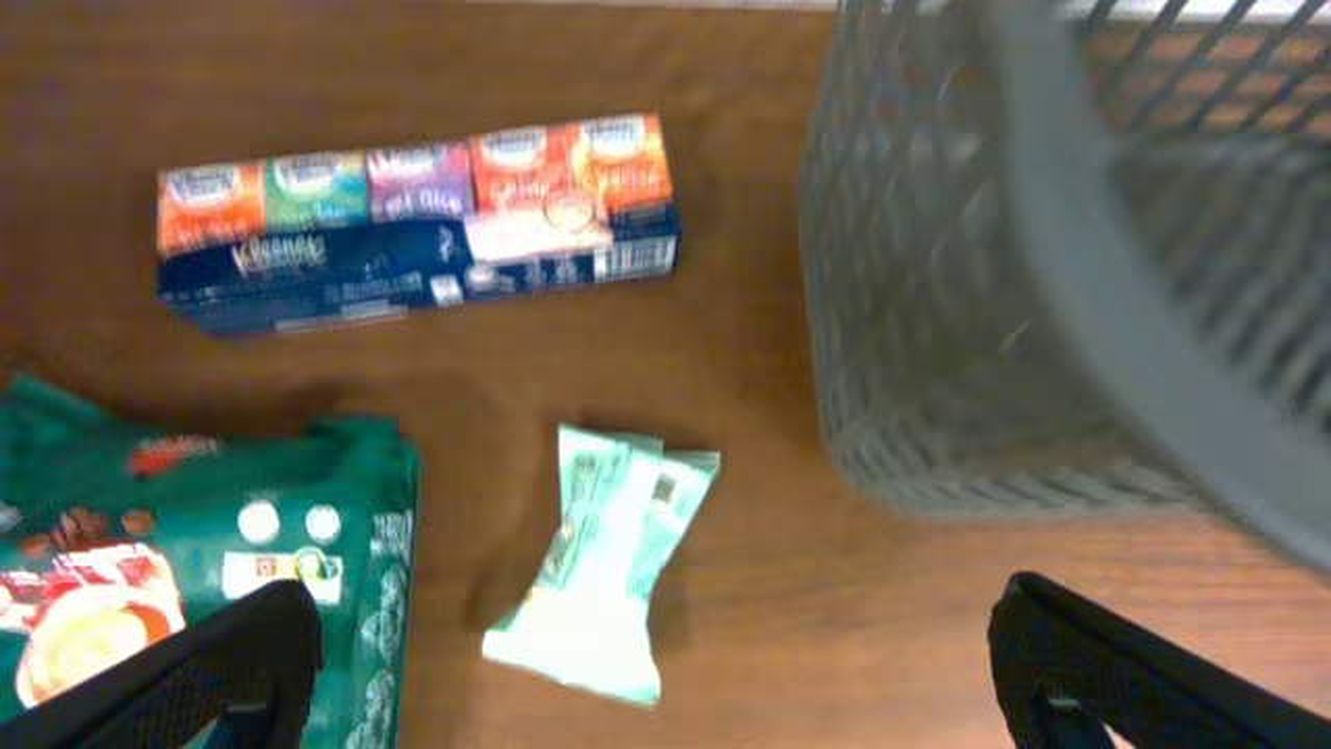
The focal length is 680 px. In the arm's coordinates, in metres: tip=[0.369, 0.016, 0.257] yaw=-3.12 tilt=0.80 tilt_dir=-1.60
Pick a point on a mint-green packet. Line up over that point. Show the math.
Mint-green packet: at (570, 635)
Where the gripper would land: (635, 614)
Offset right in the picture: about -0.029 m
Offset up in the picture: about -0.010 m
Picture right, in the arm's axes = (cos(yaw), sin(yaw)) = (cos(-3.12), sin(-3.12)) = (-1.000, -0.022)
Picture up, in the arm's axes = (-sin(yaw), cos(yaw)) = (0.022, -1.000)
Move = offset right * picture right + offset up * picture up = -0.029 * (-1.000, -0.022) + (-0.010) * (0.022, -1.000) = (0.029, 0.011) m
Goal = tip + move = (0.369, 0.016) + (0.029, 0.011) = (0.398, 0.027) m
Distance to move = sqrt(0.029^2 + 0.011^2) = 0.031 m
Lined up before moving (within 0.02 m)? 0.031 >= 0.02, so no
